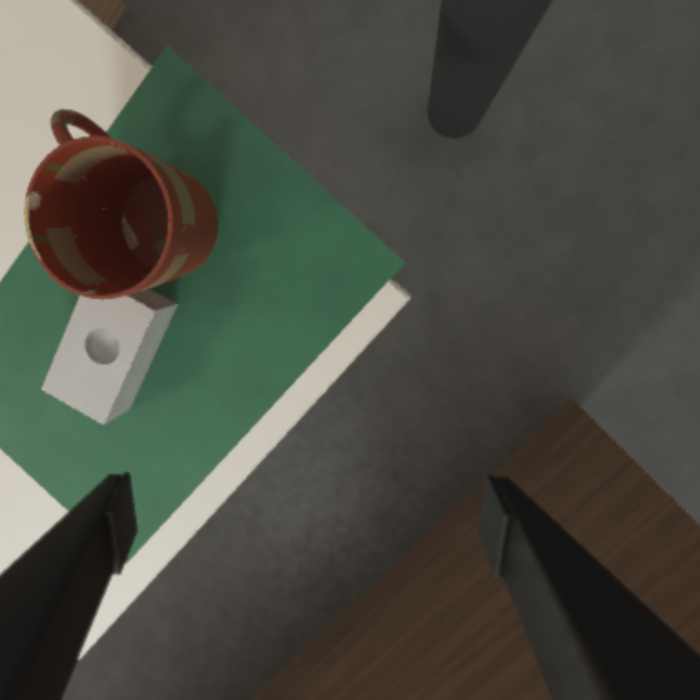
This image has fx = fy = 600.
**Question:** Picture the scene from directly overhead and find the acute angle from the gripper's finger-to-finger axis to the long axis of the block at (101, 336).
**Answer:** 63 deg

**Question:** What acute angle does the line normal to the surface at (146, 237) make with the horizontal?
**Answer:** 90 deg

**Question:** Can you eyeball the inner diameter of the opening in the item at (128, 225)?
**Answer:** 9.2 centimeters

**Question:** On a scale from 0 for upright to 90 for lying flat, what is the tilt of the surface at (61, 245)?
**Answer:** 3 deg

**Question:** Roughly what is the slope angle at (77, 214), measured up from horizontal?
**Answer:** 86 deg

